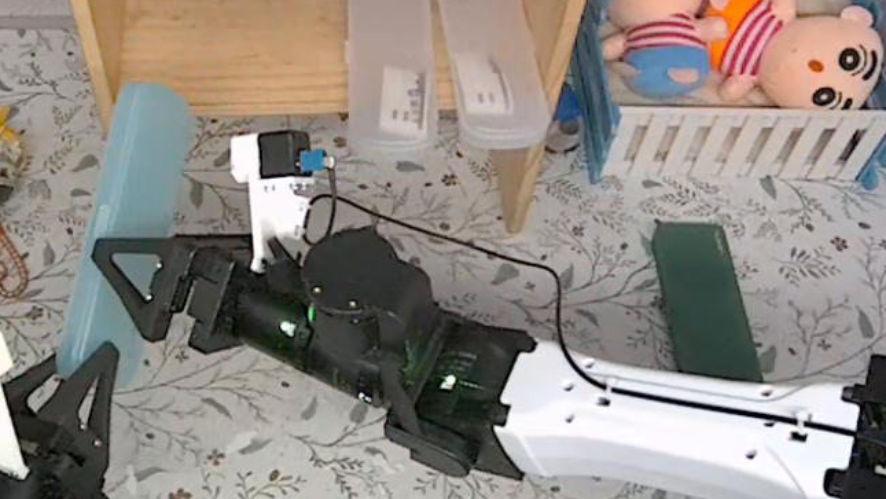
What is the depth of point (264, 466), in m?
0.90
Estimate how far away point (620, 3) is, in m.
1.08
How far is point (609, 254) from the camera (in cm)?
103.6
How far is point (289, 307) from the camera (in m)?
0.64
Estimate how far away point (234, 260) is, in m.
0.63
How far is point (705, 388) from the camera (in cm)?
51.8
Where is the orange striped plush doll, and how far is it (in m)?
(798, 43), 1.027 m
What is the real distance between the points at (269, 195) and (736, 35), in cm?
62.8
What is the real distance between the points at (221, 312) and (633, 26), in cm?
63.5
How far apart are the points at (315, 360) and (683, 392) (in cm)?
21.7
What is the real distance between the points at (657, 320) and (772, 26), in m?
0.33
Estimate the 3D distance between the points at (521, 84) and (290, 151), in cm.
29.5
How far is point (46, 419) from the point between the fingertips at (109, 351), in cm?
7.9
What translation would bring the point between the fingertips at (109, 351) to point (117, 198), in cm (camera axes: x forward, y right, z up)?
-0.3, 0.6, 10.5
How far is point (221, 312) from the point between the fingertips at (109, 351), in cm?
10.9
